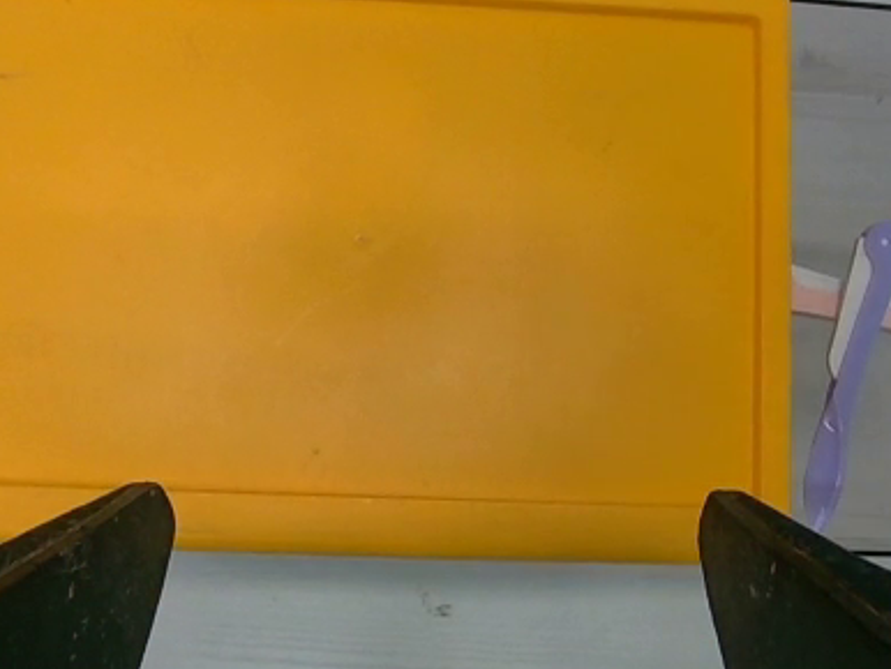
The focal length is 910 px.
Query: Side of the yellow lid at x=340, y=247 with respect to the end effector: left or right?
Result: Hmm, left.
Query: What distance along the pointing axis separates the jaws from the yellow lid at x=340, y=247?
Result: 9.8 cm forward.
